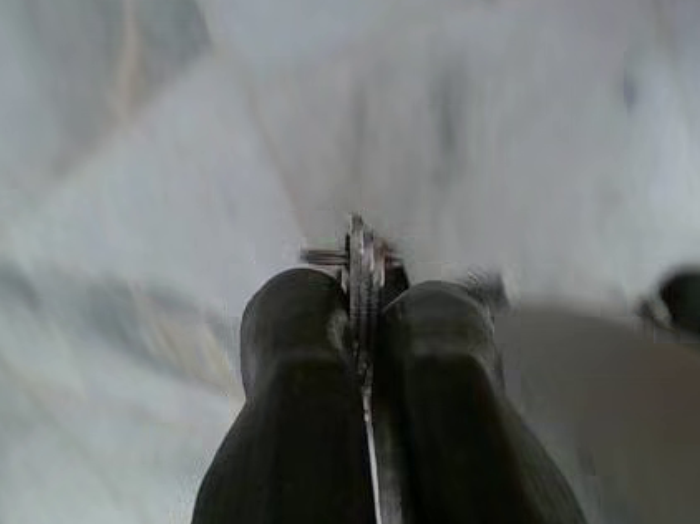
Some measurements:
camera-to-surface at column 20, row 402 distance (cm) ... 65
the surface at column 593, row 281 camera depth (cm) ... 64
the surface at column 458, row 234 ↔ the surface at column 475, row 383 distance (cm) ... 58
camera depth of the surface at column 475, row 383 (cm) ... 7
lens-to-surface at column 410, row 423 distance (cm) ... 7
